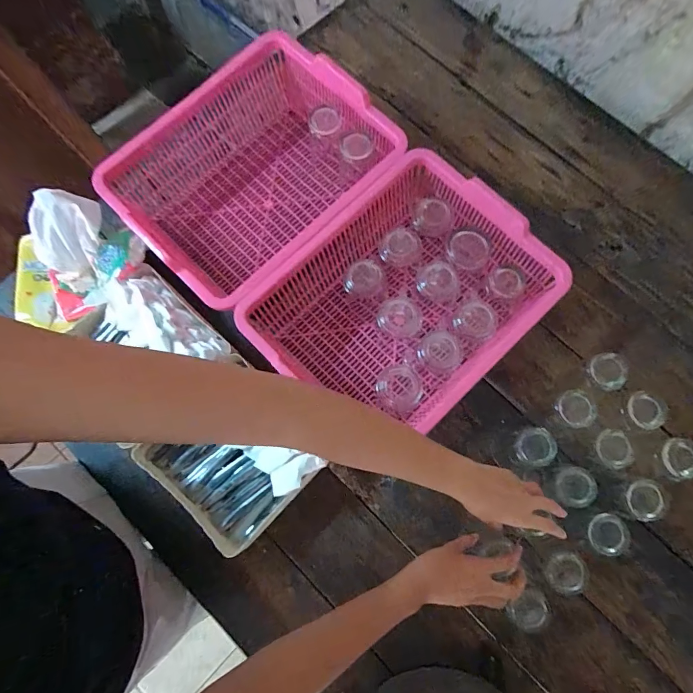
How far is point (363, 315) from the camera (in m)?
0.517
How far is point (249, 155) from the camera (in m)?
0.548
